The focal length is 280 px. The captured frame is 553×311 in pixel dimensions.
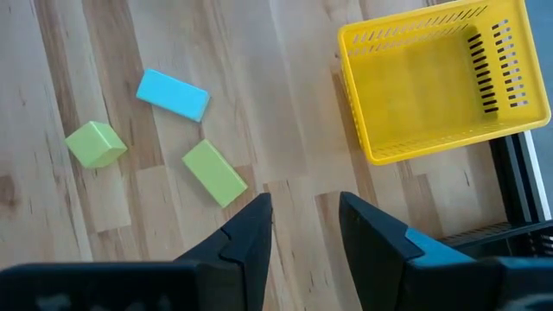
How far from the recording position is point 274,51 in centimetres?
27.7

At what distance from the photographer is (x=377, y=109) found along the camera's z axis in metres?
0.278

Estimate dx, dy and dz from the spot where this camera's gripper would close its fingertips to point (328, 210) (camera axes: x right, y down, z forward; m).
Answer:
(0.036, 0.034, 0.166)

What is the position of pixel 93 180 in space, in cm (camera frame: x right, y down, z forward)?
(-18.2, 2.3, 26.9)

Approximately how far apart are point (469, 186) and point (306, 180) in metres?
0.165

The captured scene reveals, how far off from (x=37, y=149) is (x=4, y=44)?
0.107 metres

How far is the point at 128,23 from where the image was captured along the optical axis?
27.3cm

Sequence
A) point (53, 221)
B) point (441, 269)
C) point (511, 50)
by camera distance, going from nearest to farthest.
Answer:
point (441, 269), point (511, 50), point (53, 221)

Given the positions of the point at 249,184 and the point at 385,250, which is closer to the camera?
the point at 385,250

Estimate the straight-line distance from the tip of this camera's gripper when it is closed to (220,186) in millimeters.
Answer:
165

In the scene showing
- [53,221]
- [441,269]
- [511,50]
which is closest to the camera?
[441,269]

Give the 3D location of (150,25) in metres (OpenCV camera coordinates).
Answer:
(-0.129, -0.129, 0.274)

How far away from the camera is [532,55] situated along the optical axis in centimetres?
22.5

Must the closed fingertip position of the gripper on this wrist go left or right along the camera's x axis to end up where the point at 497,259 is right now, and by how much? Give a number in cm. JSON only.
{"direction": "right", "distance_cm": 1.8}

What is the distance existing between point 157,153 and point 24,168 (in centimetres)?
12.8

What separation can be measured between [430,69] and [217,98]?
8.42 inches

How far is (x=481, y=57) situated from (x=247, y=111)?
0.232 m

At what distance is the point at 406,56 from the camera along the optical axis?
0.913 feet

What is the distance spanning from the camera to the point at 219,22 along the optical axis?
0.276 metres

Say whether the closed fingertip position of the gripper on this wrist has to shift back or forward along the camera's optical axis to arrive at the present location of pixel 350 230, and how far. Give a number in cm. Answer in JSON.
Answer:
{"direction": "back", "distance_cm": 1.9}

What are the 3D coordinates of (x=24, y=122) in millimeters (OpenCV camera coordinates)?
(-249, -33, 269)

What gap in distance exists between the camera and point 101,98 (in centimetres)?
27.1

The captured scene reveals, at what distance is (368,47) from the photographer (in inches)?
10.14

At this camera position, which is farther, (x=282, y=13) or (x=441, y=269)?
(x=282, y=13)

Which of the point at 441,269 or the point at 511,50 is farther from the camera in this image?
the point at 511,50

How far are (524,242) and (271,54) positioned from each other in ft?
0.983

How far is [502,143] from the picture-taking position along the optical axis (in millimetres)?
269
